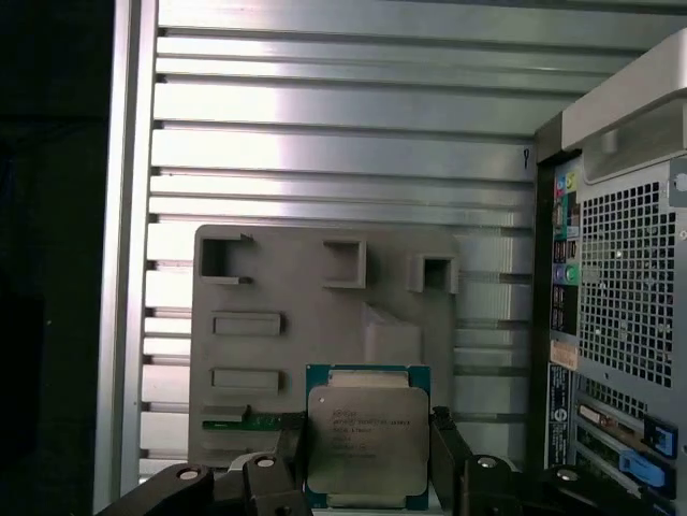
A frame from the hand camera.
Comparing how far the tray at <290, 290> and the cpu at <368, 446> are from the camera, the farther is the tray.
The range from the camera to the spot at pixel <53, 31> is 116 cm.
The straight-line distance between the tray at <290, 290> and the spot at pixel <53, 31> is 128 cm.
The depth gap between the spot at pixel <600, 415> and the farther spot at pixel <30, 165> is 88 cm.
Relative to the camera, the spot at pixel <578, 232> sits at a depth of 31 cm.
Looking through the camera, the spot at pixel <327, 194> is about 36 cm away.
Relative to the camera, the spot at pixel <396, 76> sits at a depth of 36 cm.
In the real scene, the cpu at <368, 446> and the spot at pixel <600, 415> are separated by 23 cm, point to point.
